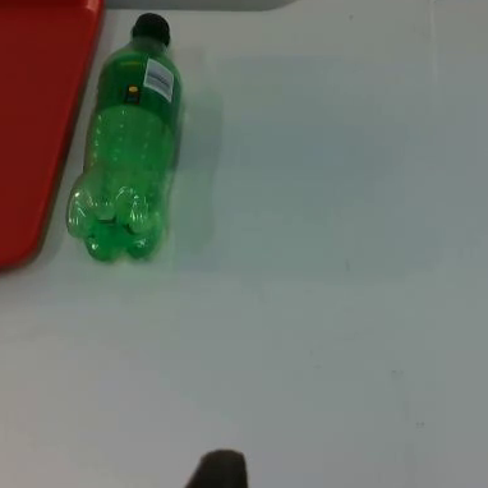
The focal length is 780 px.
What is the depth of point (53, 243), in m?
0.527
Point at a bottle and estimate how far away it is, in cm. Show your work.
Pixel: (119, 198)
Endpoints: (88, 131), (175, 144)
Size in pixels = √((175 - 88)² + (144 - 131)²) = 88 px
True size ≈ 5.9 cm
Distance from the camera = focal length · true size / size in pixels = 780 · 5.9 / 88 = 52.3 cm
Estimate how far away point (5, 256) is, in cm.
50.9
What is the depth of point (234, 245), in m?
0.521
